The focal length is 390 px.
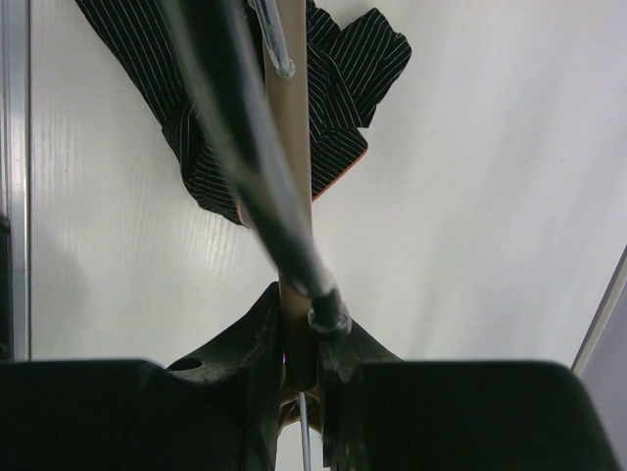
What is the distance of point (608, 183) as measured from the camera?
48.1cm

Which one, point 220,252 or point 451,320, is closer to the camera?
point 220,252

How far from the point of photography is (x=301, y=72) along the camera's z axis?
9.3cm

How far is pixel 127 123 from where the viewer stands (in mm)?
268

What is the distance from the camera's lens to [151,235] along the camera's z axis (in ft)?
0.98

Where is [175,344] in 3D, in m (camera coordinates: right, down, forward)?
(-0.122, 0.093, 0.337)

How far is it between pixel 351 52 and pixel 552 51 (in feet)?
0.78

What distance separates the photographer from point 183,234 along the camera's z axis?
308mm

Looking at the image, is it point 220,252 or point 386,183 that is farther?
point 386,183

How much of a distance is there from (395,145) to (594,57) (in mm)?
250

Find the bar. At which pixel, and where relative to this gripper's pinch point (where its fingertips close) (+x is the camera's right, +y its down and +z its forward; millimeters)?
[292, 147], offset (-1, -42, -52)

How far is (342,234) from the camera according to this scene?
0.36 metres

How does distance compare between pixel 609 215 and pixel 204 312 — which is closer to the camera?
pixel 204 312

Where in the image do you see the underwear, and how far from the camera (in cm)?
[338, 88], 27.5 cm

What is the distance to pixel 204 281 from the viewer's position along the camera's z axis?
12.90 inches

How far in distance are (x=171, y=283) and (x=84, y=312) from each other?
68 mm

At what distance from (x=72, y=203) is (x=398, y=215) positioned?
274 mm

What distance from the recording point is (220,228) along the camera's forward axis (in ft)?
1.04

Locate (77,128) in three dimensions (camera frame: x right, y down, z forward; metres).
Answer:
(-0.160, -0.074, 0.258)
